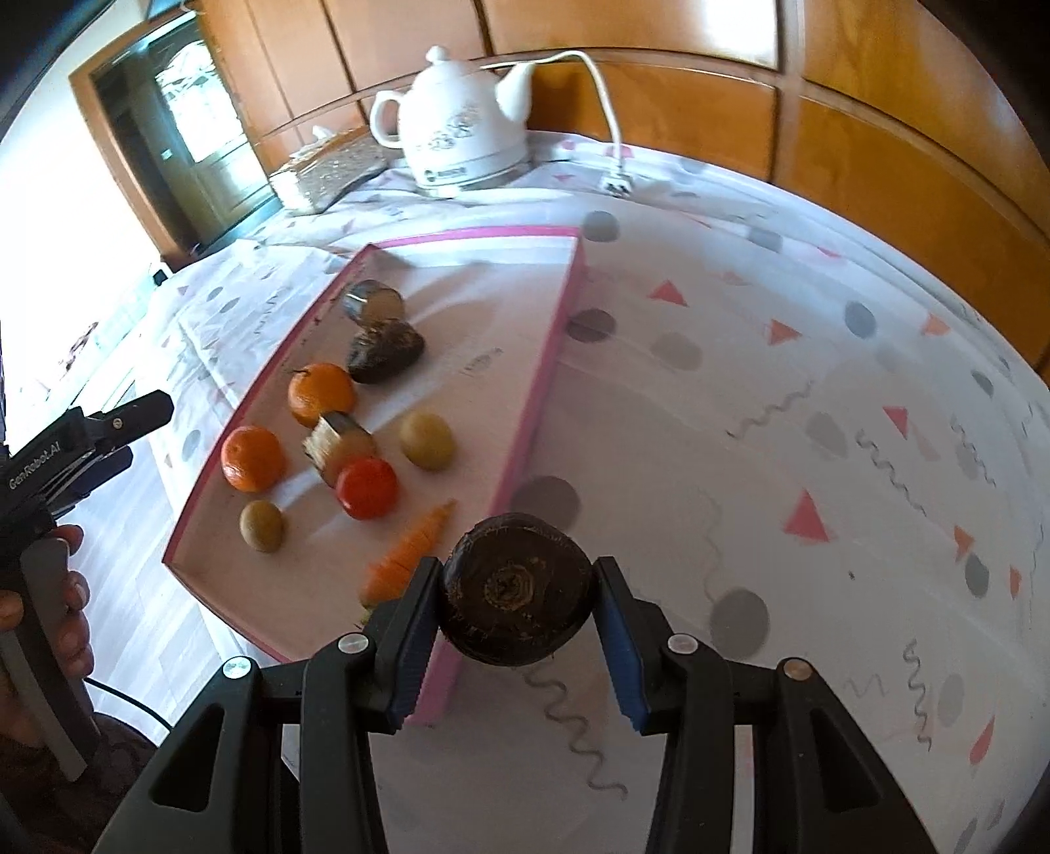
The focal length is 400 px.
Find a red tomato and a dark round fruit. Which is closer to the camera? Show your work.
Red tomato: pixel (366, 487), depth: about 17.9 cm
Dark round fruit: pixel (519, 588), depth: about 10.3 cm
Compare the depths: 10.3 < 17.9
Answer: dark round fruit
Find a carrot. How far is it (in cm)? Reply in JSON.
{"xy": [388, 576], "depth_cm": 15.7}
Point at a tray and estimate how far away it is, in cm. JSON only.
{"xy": [490, 295], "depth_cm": 27.1}
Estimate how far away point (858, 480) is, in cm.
16.6
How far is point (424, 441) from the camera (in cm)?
18.7
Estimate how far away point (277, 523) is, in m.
0.188
